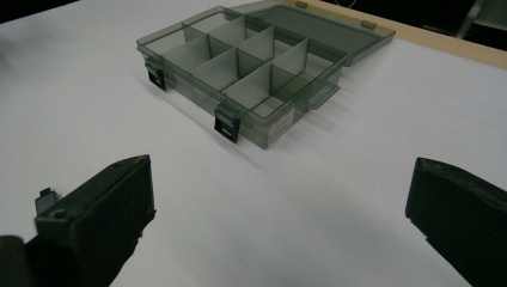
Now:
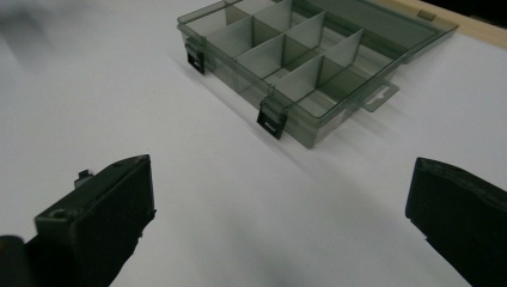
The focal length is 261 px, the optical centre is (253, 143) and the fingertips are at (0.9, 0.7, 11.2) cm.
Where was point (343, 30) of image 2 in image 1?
[293, 42]
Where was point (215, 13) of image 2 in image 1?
[174, 34]
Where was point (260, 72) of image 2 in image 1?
[216, 83]
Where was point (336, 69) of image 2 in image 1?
[288, 77]
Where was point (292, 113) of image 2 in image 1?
[246, 117]
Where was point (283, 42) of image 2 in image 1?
[236, 55]
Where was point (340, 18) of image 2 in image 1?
[288, 31]
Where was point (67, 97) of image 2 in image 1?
[31, 120]
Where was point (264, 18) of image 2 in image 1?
[218, 35]
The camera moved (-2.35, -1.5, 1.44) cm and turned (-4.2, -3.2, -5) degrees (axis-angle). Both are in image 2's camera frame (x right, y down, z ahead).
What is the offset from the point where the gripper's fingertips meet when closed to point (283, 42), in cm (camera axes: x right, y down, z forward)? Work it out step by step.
In image 1: (236, 55)
Lens distortion: small
With the camera's turn undone = (236, 55) rotated by (4.2, 3.2, 5) degrees = (259, 33)
Disparity in x = 259 - 283 = -24 px
Pixels from centre = 259 - 253 = 6 px
Depth = (focal length * move right - pixels from centre * move ahead) / disparity = (261 * (-2.35) - 6 * 1.44) / (-24) = (-613.35 - 8.64) / (-24) = -621.99 / (-24) = 25.9 cm
Right of the camera = (x - centre x) * depth / focal length = (283 - 253) * 25.9 / 261 = 3.0 cm
Down from the camera = (y - centre y) * depth / focal length = (42 - 143) * 25.9 / 261 = -10.0 cm
From the fingertips = (right, down, depth) - fingertips = (3.0, -10.0, 25.9) - (0.9, 0.7, 11.2) = (2.1, -10.7, 14.7) cm
If I closed now, would that point be between the fingertips? no
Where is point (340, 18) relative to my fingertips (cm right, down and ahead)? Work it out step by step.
In image 1: (288, 31)
Lens distortion: small
With the camera's turn undone = (288, 31) rotated by (4.2, 3.2, 5) degrees = (315, 11)
Disparity in x = 315 - 340 = -25 px
Pixels from centre = 315 - 253 = 62 px
Depth = (focal length * move right - pixels from centre * move ahead) / disparity = (261 * (-2.35) - 62 * 1.44) / (-25) = (-613.35 - 89.28) / (-25) = -702.63 / (-25) = 28.1 cm
Right of the camera ~ 9.5 cm
Down from the camera ~ -13.6 cm
From the fingertips = (right, down, depth) - fingertips = (9.5, -13.6, 28.1) - (0.9, 0.7, 11.2) = (8.6, -14.3, 16.9) cm
If I closed now, would that point be between the fingertips? no
